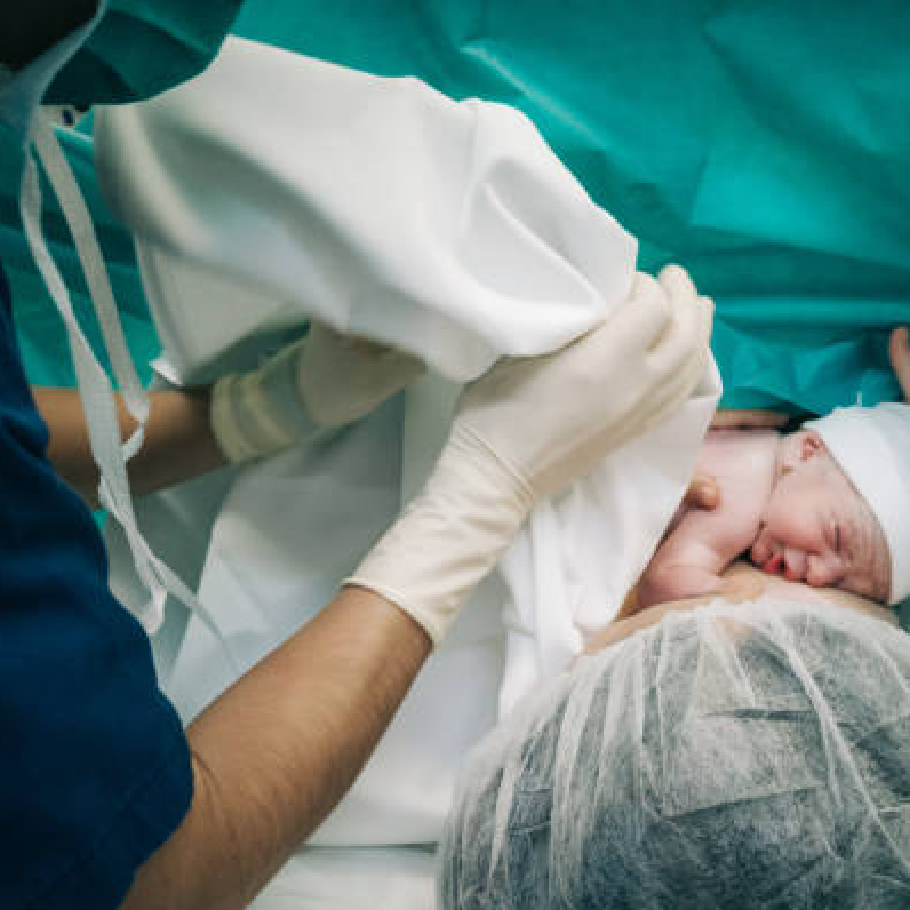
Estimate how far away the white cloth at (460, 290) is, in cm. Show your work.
Edges: (405, 80), (405, 847)
Real size ≈ 32.0 cm
Size in pixels = 847 - 80 = 767 px
Focal length ≈ 1170 px
Depth = focal length × real size / size in pixels = 1170 × 32.0 / 767 = 48.8 cm
